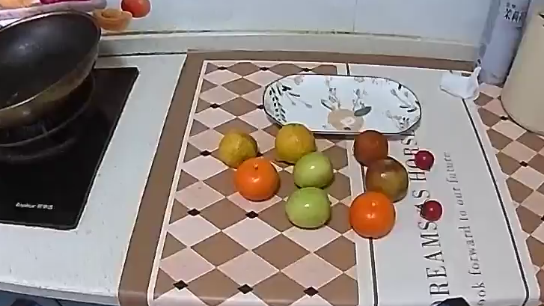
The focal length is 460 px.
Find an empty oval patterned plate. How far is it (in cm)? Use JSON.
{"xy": [343, 105], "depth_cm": 80.5}
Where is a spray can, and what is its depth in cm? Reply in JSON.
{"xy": [504, 28], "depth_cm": 75.8}
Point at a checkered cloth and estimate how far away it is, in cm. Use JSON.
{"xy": [250, 286], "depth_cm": 57.6}
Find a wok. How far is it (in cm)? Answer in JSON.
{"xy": [22, 69], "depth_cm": 81.8}
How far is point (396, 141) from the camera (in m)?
0.74
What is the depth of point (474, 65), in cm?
89.4
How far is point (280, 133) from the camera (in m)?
0.70
